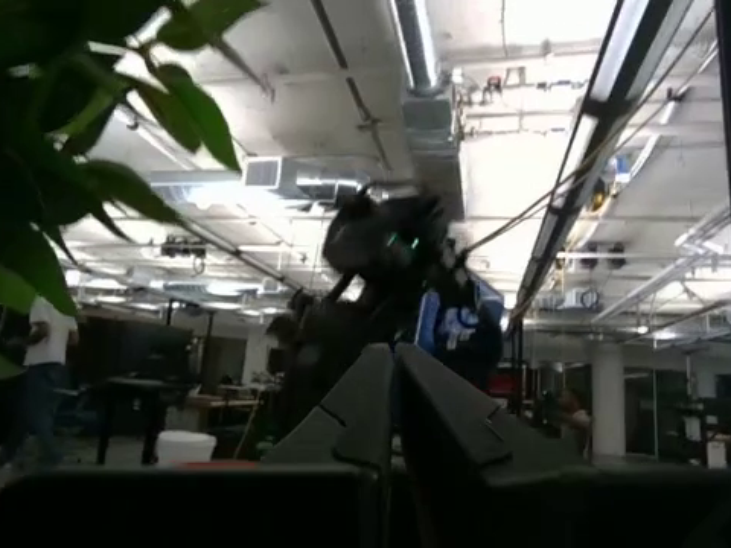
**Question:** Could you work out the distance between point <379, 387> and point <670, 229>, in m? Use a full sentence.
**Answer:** Measured point to point, point <379, 387> and point <670, 229> are 5.168 m apart.

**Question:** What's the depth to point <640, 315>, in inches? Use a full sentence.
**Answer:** From the viewpoint of this photo, point <640, 315> is 204.2 in away.

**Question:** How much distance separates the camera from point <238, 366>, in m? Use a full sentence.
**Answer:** Measured from the camera, point <238, 366> is 5.261 m away.

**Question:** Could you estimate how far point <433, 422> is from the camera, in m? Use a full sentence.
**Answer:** The depth of point <433, 422> is 0.074 m.

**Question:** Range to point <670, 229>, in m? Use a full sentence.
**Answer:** The camera sees point <670, 229> at a depth of 4.460 m.

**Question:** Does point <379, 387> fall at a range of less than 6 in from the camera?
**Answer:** Yep.

